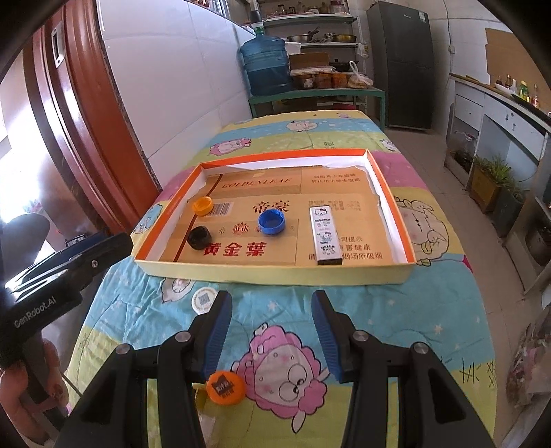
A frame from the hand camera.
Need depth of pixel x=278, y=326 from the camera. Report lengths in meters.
0.172 metres, roughly.
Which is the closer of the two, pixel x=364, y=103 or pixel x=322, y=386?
Pixel x=322, y=386 is nearer.
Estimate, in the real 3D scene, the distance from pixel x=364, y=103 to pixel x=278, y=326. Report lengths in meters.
My estimate is 2.374 metres.
